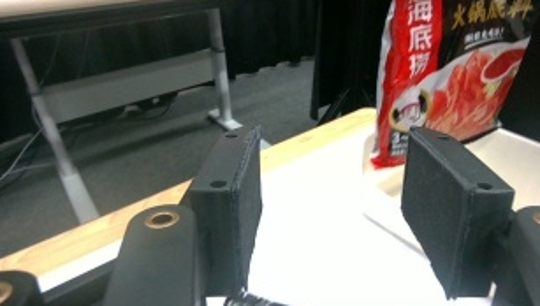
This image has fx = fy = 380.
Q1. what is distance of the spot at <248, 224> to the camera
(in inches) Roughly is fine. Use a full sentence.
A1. The camera is separated from the spot at <248, 224> by 3 inches.

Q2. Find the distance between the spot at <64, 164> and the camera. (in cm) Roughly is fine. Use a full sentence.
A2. The spot at <64, 164> sits 162 centimetres from the camera.

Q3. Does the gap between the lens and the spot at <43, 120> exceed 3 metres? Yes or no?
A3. No

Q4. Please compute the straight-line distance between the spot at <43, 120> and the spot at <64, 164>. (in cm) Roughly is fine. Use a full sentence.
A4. The vector from the spot at <43, 120> to the spot at <64, 164> has a length of 20 centimetres.

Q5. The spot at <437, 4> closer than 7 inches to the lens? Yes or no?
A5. No

